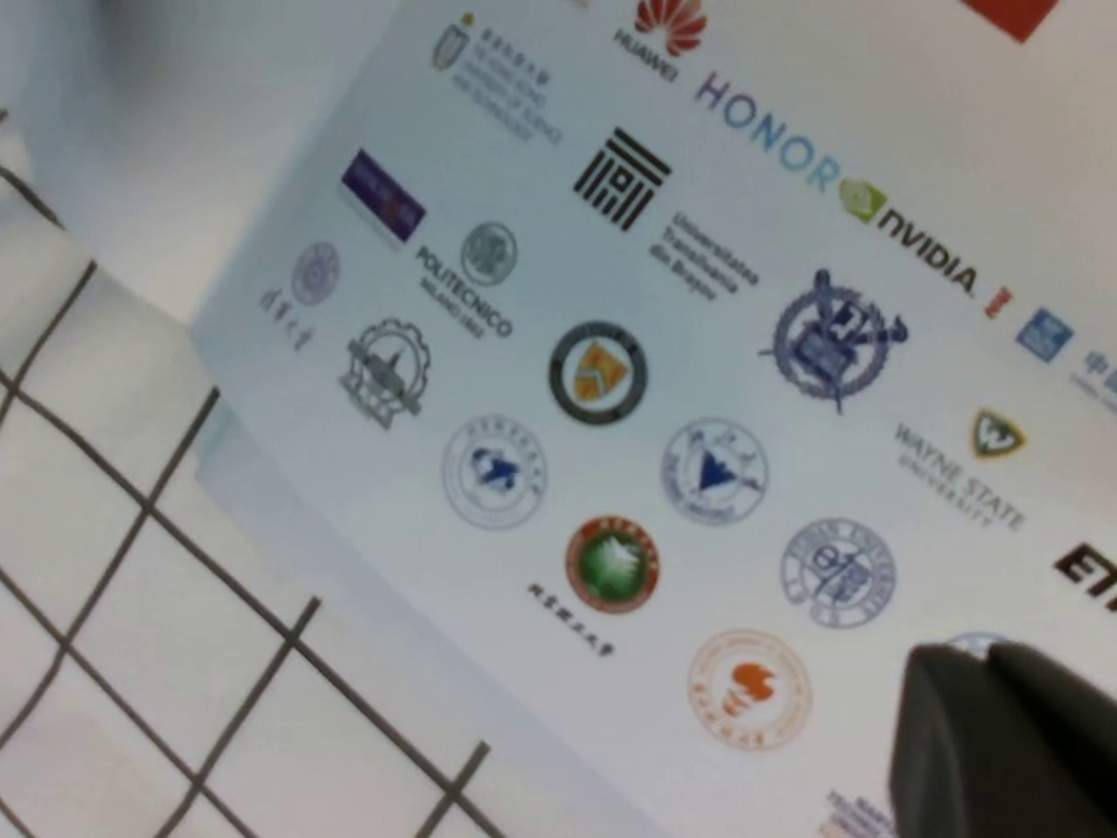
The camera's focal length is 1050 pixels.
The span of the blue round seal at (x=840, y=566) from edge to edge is 18 millimeters.
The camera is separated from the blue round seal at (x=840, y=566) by 174 millimeters.
